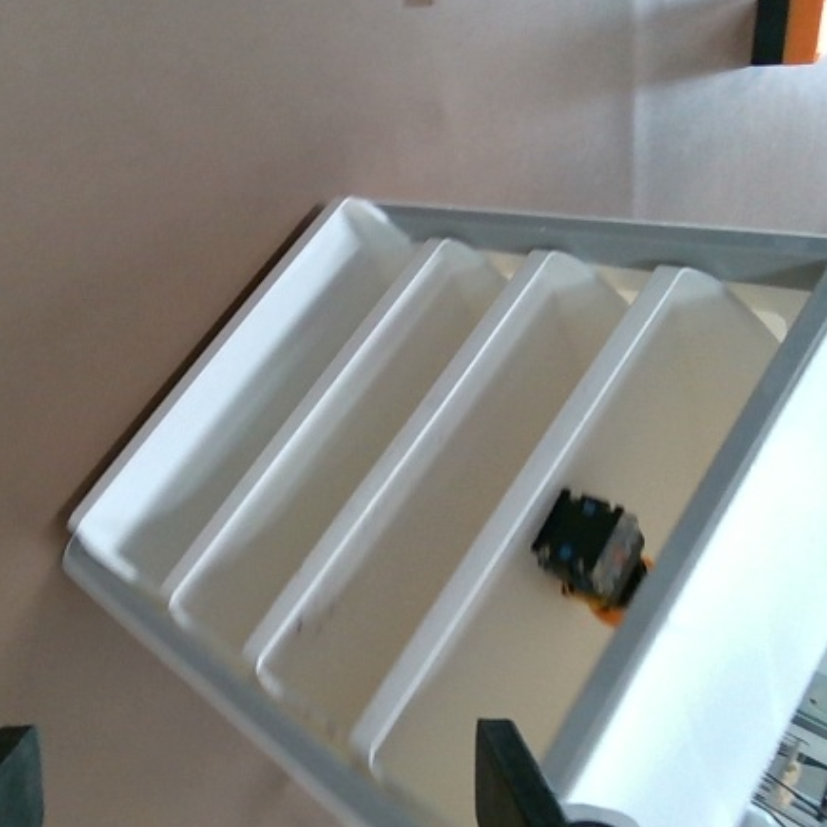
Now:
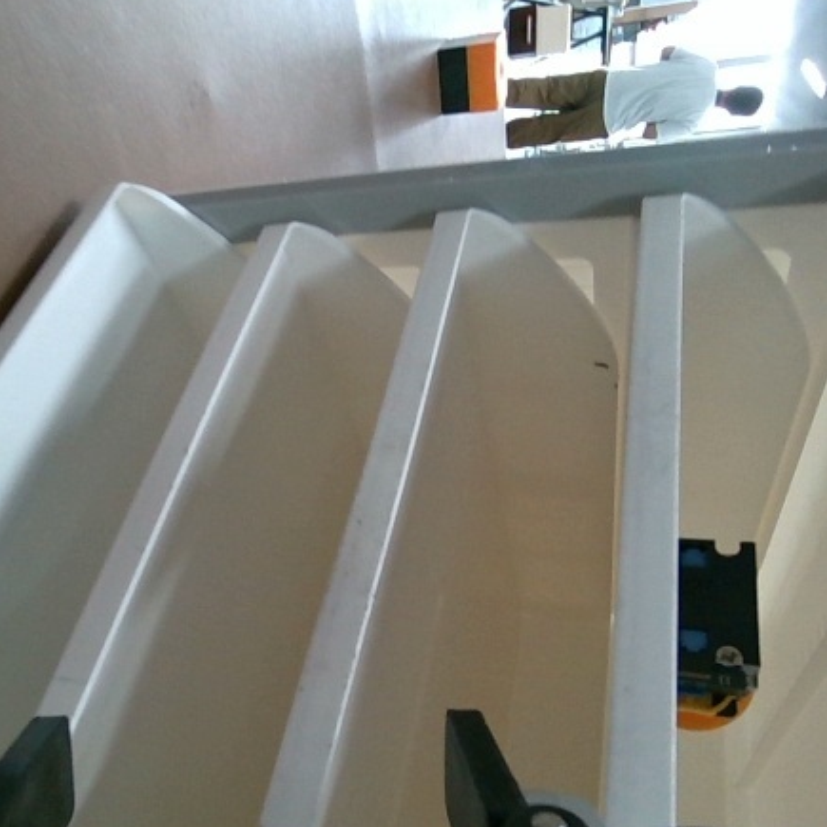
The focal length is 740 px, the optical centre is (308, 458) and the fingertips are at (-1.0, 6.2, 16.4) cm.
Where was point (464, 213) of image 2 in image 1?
[548, 254]
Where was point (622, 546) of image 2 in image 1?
[514, 485]
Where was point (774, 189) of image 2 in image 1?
[756, 274]
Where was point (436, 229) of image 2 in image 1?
[528, 260]
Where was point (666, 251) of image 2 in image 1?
[650, 306]
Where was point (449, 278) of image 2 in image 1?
[515, 299]
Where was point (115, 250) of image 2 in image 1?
[340, 236]
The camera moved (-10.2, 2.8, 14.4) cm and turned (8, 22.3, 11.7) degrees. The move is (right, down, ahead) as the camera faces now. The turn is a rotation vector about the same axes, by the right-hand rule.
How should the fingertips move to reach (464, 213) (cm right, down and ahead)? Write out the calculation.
Same point in image 1: (548, 254)
Lens distortion: small
With the camera's turn undone = (548, 254) rotated by (-8, -22.3, -11.7) degrees = (218, 355)
Shift in x = 218 - 464 = -246 px
Pixels from centre = 218 - 308 = -90 px
Depth = (focal length · move right - pixels from centre · move ahead) / shift = (740 · (-10.2) - (-90) · 14.4) / (-246) = (-7548 - (-1296)) / (-246) = -6252 / (-246) = 25.4 cm
Right of the camera = (x - centre x) · depth / focal length = (464 - 308) · 25.4 / 740 = 5.4 cm
Down from the camera = (y - centre y) · depth / focal length = (213 - 458) · 25.4 / 740 = -8.4 cm
From the fingertips = (right, down, depth) - fingertips = (5.4, -8.4, 25.4) - (-1.0, 6.2, 16.4) = (6.4, -14.6, 9.0) cm
Between the fingers? no
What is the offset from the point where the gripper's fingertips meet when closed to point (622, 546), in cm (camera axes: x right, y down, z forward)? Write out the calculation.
Same point in image 1: (514, 485)
Lens distortion: small
With the camera's turn undone = (514, 485) rotated by (-8, -22.3, -11.7) degrees = (234, 575)
Shift in x = 234 - 622 = -388 px
Pixels from centre = 234 - 308 = -74 px
Depth = (focal length · move right - pixels from centre · move ahead) / shift = (740 · (-10.2) - (-74) · 14.4) / (-388) = (-7548 - (-1065.6)) / (-388) = -6482.4 / (-388) = 16.7 cm
Right of the camera = (x - centre x) · depth / focal length = (622 - 308) · 16.7 / 740 = 7.1 cm
Down from the camera = (y - centre y) · depth / focal length = (546 - 458) · 16.7 / 740 = 2.0 cm
From the fingertips = (right, down, depth) - fingertips = (7.1, 2.0, 16.7) - (-1.0, 6.2, 16.4) = (8.1, -4.2, 0.3) cm
Between the fingers? no
